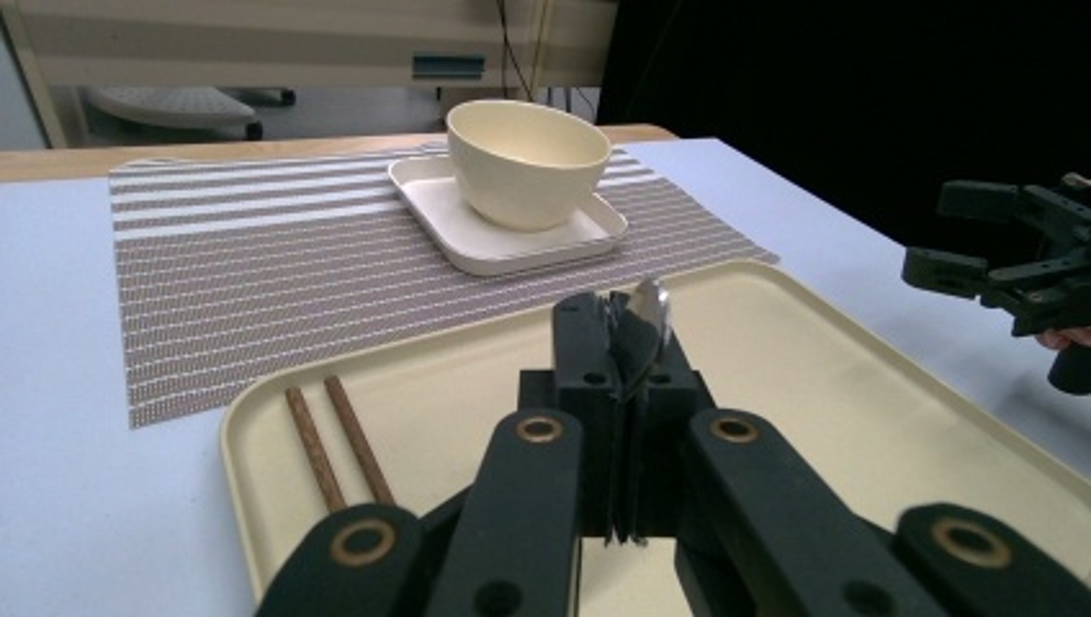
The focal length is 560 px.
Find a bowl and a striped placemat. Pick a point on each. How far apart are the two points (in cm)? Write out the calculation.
Bowl: pixel (497, 160), depth ≈ 35.6 cm
Striped placemat: pixel (286, 271), depth ≈ 33.2 cm
Difference in the image plane ≈ 14.3 cm
Depth difference = 35.6 - 33.2 = 2.4 cm
Distance = sqrt(difference in the image plane^2 + depth difference^2) = sqrt(14.3^2 + 2.4^2) = 14.5 cm
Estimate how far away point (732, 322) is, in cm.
37.5
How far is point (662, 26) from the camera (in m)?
1.397
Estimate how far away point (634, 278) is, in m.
0.400
